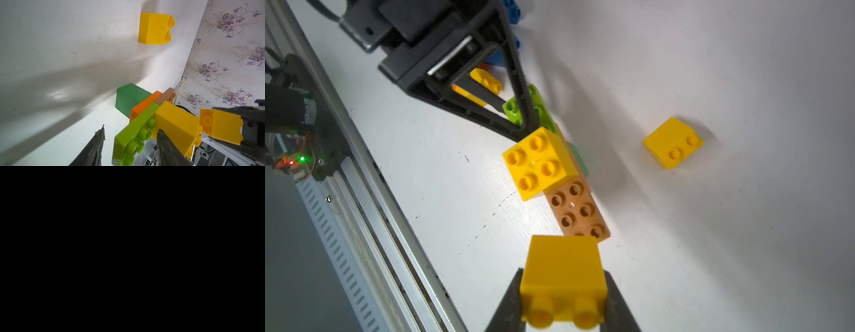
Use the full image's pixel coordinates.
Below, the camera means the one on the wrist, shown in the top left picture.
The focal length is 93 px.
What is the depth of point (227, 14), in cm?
43.5
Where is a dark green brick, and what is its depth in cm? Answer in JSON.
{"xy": [129, 97], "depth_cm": 12.3}
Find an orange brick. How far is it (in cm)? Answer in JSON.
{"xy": [144, 106], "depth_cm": 10.8}
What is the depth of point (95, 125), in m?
0.120
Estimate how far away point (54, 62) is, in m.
0.063
